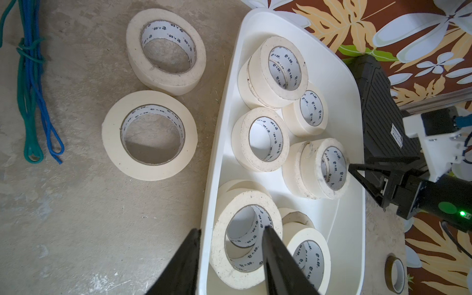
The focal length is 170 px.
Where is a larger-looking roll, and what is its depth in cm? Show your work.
Pixel: (282, 66)
Endpoints: (241, 95), (302, 56)
Apparent size = sqrt((302 - 241)^2 + (95 - 56)^2) = 72 px
Actual size ≈ 14.0 cm
Distance = focal length * actual size / apparent size = 170 * 14.0 / 72 = 33.1 cm
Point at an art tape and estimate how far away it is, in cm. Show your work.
Pixel: (261, 116)
Endpoints: (260, 107), (260, 171)
Apparent size = 171 - 107 = 64 px
Actual size ≈ 11.1 cm
Distance = focal length * actual size / apparent size = 170 * 11.1 / 64 = 29.5 cm
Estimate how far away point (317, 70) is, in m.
0.393
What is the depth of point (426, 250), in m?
0.589
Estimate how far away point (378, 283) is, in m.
0.480
